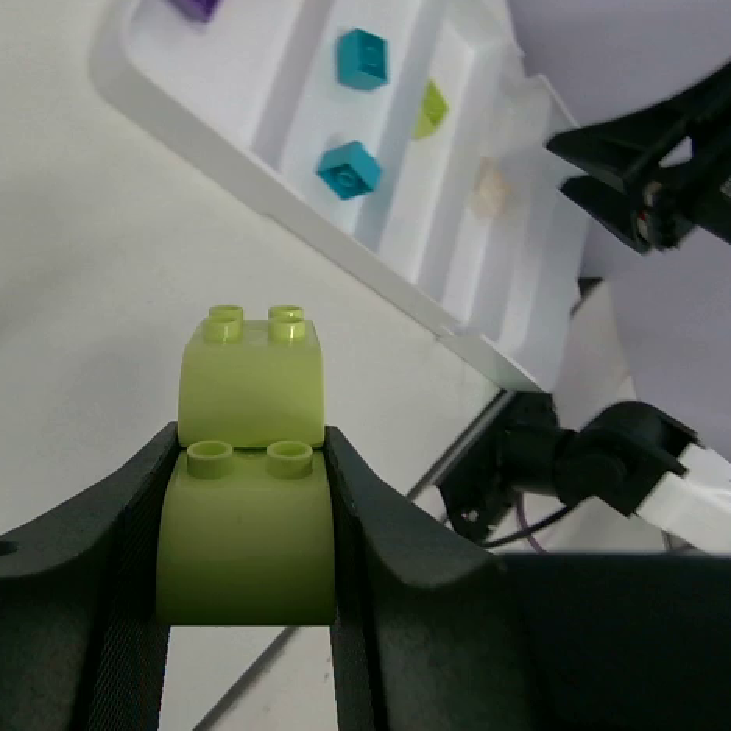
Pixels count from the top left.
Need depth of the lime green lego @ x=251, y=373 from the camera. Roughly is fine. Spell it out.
Five inches.

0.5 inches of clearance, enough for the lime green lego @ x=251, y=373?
Nope.

